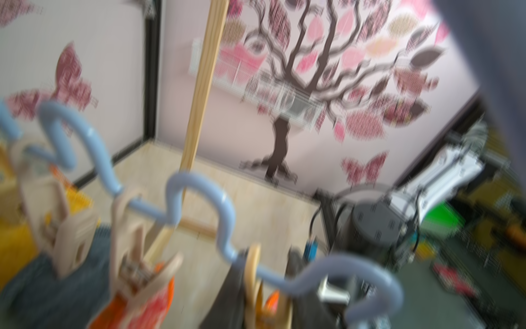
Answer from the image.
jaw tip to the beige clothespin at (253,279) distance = 0.023 meters
